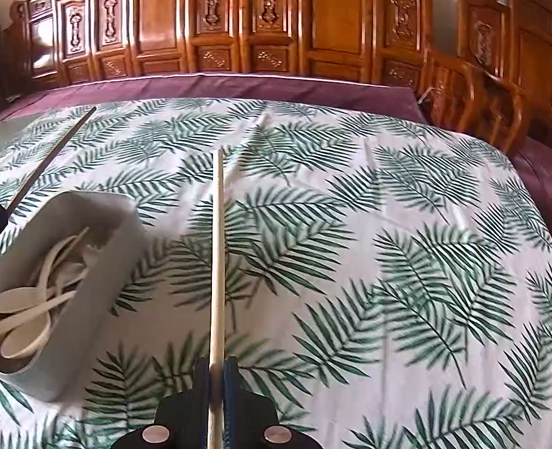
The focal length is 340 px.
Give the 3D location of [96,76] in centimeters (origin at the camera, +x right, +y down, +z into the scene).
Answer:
(-79.2, -74.3, 131.5)

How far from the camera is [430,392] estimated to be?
0.23 m

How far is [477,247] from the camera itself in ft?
1.16

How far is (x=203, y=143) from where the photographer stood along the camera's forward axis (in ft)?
1.66

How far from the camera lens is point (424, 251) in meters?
0.34

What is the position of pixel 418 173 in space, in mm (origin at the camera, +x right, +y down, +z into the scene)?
(213, -82, 466)

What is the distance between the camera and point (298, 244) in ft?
1.12

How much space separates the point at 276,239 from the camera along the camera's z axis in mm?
344

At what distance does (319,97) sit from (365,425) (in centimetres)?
94.1

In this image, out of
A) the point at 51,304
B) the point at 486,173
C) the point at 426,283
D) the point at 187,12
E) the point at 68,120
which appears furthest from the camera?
the point at 187,12

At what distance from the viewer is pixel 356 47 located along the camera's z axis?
42.77 inches

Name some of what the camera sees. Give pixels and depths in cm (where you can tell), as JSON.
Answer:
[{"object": "bin", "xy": [87, 316], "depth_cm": 23.5}, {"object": "dark stick", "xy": [43, 166]}, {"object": "pale chopstick", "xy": [218, 256], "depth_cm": 14.7}]

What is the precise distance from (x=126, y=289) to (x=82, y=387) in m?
0.10

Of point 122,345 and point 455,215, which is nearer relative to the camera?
point 122,345

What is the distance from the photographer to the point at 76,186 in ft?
1.40

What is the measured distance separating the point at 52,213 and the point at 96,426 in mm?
239

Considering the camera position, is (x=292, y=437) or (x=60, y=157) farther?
(x=60, y=157)

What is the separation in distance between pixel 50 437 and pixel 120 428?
6.2 centimetres
